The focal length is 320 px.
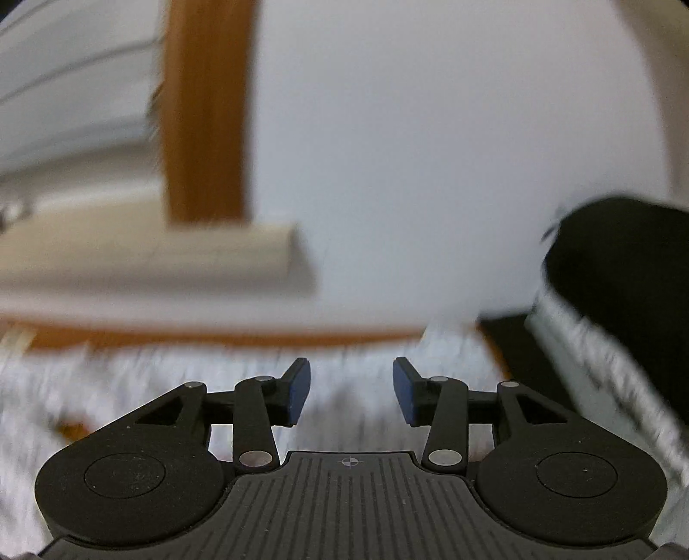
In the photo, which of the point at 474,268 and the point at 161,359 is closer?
the point at 161,359

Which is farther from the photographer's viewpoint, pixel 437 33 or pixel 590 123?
pixel 590 123

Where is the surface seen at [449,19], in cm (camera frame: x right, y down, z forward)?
(8.0, -21.3, 18.8)

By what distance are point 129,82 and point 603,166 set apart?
1.737 feet

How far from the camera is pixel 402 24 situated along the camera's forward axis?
0.625ft

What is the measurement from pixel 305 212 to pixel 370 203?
0.178 feet

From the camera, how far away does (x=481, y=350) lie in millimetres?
305

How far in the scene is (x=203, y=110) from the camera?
203mm

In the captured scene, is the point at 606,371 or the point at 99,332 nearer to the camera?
the point at 606,371

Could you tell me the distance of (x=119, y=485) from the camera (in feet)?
0.131

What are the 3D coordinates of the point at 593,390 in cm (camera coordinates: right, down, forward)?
(22.4, 9.8, 22.7)

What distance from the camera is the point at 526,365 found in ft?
0.934

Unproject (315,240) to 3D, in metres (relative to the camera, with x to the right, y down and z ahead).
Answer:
(-0.029, -0.037, 0.277)

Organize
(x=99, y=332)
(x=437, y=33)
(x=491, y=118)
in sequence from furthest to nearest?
(x=99, y=332) > (x=491, y=118) > (x=437, y=33)

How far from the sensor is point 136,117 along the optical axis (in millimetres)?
263

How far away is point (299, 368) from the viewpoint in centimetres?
11.5

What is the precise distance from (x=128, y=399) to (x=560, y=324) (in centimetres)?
41.3

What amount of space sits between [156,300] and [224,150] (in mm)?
175

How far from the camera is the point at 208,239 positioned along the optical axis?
0.243 meters

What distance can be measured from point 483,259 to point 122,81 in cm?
43.5

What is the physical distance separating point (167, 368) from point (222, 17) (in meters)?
0.290

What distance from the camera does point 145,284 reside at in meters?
0.288

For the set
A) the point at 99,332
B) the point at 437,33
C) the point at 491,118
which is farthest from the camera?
the point at 99,332
